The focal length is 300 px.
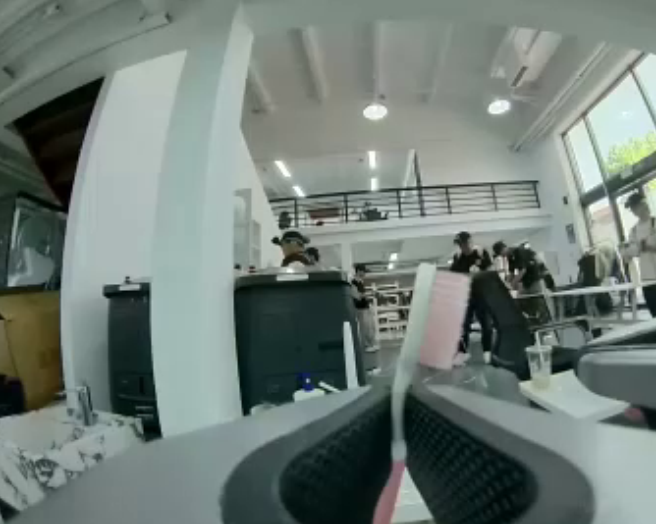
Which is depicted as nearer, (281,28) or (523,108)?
(281,28)

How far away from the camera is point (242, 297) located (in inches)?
50.62

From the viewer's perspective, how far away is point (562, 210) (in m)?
5.127

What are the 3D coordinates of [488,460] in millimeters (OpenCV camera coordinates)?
(37, 50, 59)

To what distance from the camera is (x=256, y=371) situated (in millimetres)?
1238

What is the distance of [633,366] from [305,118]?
726.0 cm

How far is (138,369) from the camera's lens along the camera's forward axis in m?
1.348

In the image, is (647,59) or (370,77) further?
(370,77)

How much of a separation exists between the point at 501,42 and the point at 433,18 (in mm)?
4414

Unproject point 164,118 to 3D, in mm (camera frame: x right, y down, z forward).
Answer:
(-1280, -1040, 2026)

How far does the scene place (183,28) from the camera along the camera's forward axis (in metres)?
1.308

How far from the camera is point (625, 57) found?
249.5 centimetres

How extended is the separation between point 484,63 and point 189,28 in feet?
18.404

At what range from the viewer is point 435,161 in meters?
6.299

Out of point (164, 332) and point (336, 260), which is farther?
point (336, 260)

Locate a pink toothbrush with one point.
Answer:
(389, 499)

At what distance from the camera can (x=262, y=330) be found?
49.76 inches

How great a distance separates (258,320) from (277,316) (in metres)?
0.084
